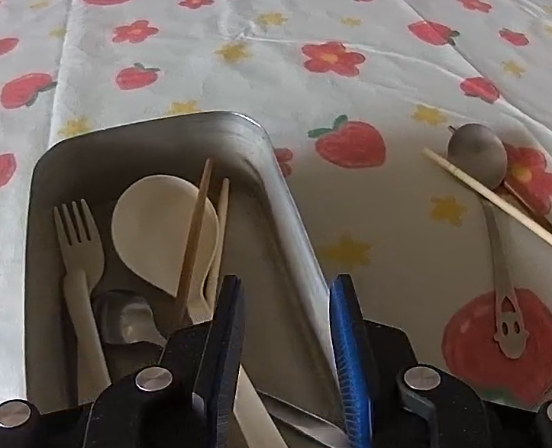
From the viewpoint of this photo, the point at (285, 118) is 0.33 metres away.
Of the point at (356, 417) and the point at (533, 328), the shallower in depth is the point at (356, 417).
The distance separating the point at (381, 79) and the point at (105, 209) is roughly 0.24 metres.
Measured from the camera, the point at (105, 209) is 0.26 metres away.
The estimated depth of the point at (220, 162) from the camera is 0.26 metres.
The straight-line distance between the point at (533, 328) and the point at (356, 417) is 0.19 metres.
The point at (157, 37) lies at roughly 0.39 metres from the camera.
